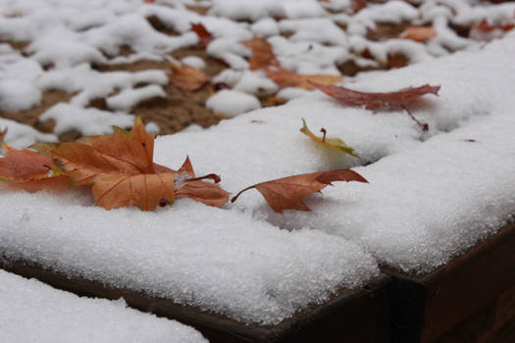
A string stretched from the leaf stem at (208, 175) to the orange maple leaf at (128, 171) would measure 68 millimeters.
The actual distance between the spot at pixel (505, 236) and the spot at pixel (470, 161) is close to 91 millimeters.
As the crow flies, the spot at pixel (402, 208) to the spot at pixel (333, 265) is 88 millimeters.
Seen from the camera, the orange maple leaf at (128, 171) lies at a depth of 702 millimeters.
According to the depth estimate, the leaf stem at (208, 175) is 687 millimeters from the camera.
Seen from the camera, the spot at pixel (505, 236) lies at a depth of 670 millimeters.
